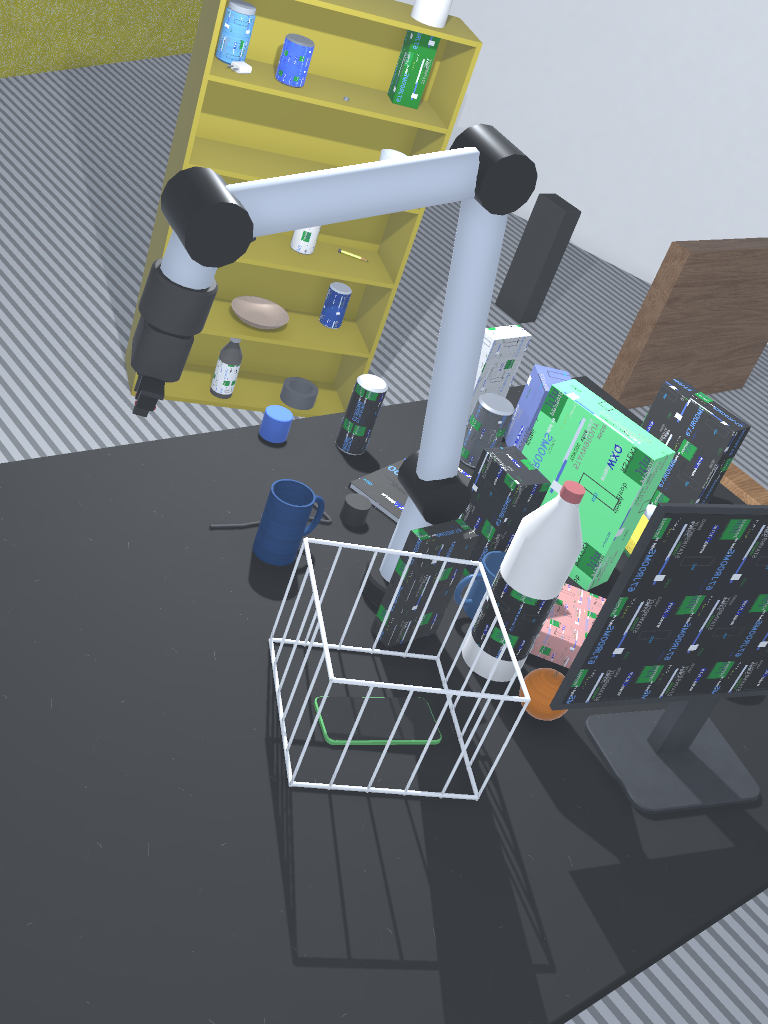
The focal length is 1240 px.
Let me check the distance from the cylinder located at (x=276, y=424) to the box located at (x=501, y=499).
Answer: 42 cm
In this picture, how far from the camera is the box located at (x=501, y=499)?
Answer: 183 cm
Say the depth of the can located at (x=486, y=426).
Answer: 213 cm
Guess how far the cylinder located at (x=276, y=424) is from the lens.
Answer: 203 cm
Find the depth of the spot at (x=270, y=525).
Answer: 176 cm
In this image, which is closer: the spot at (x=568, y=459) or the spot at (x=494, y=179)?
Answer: the spot at (x=494, y=179)
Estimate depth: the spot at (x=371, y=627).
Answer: 174 cm
